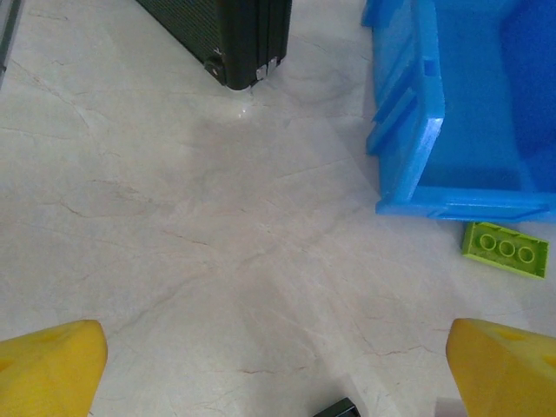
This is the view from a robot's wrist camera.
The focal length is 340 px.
**Starting from the green lego seen at 502,248, which way in the image do you go to reach the blue tray seen at 462,139: up or down? Return JSON.**
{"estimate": "up"}

**Which side of the frame should the blue tray seen at 462,139 be slid toward to align with the gripper? Return JSON.**
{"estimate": "left"}

**Which sideways direction, as seen in the image, moves the gripper away from the green lego seen at 502,248? Return JSON.**
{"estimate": "left"}

